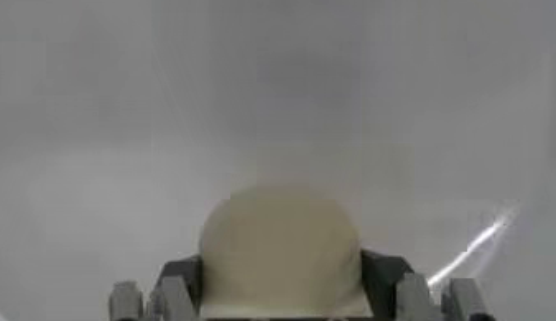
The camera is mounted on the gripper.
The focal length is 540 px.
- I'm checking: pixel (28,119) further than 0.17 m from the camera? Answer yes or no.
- Yes
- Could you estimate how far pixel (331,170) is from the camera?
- Depth: 0.283 m.
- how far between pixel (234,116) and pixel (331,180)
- They're about 0.061 m apart.
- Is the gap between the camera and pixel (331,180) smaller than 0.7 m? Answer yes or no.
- Yes
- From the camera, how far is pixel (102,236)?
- Somewhere near 0.270 m.
